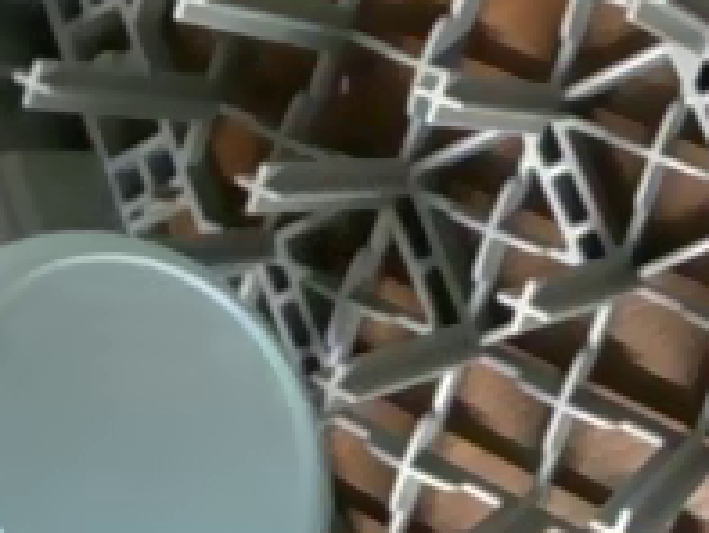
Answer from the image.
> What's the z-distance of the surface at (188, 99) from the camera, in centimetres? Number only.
37.8
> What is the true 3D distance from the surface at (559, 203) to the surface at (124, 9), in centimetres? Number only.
16.8
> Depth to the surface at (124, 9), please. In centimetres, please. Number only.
40.5
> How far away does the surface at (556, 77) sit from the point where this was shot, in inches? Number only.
13.2
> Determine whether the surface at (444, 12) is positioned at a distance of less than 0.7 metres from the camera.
yes
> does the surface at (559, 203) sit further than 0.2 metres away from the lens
yes
